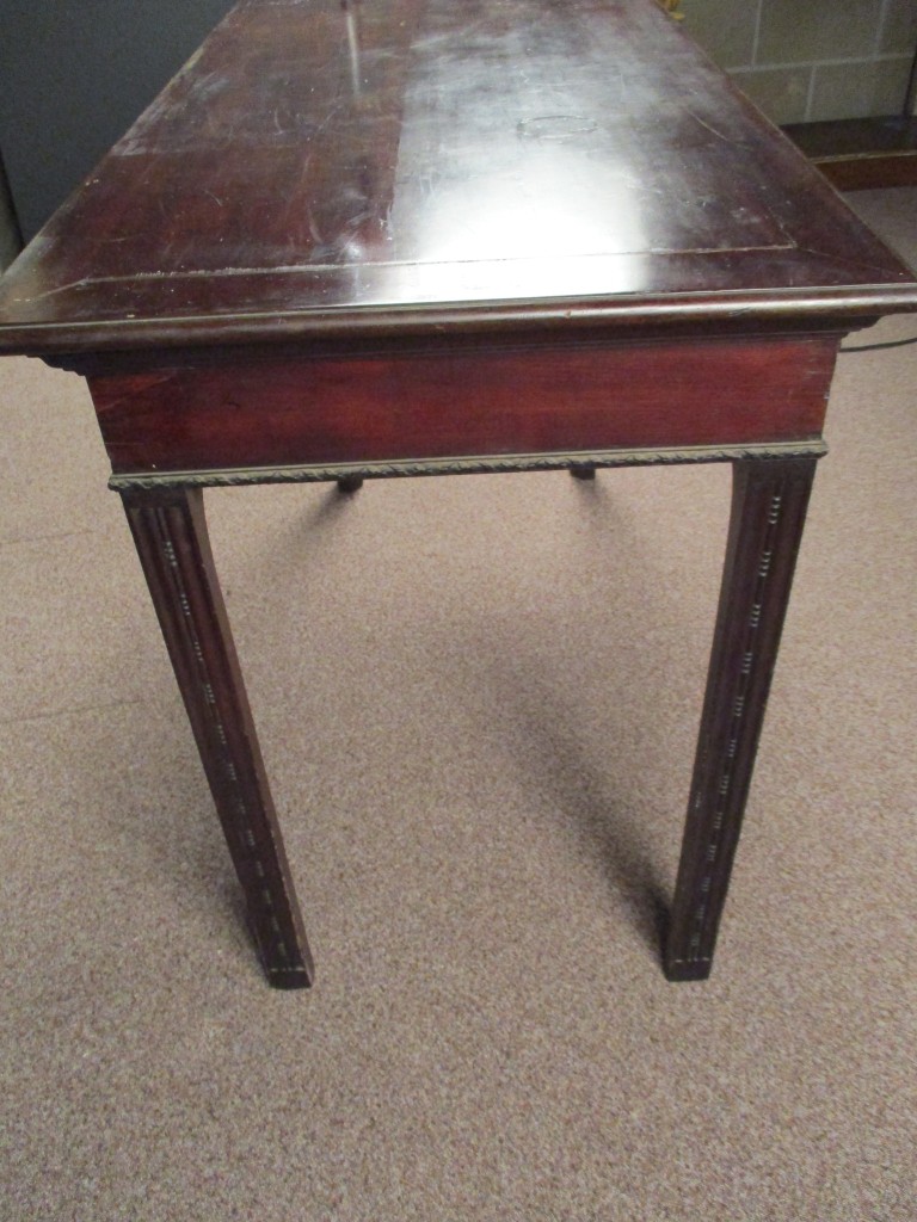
the table apron z distance from camera ... 103.5 cm
the carved beaded molding z distance from camera ... 106.0 cm
pixel (x=445, y=929) z distance from camera ... 140.9 cm
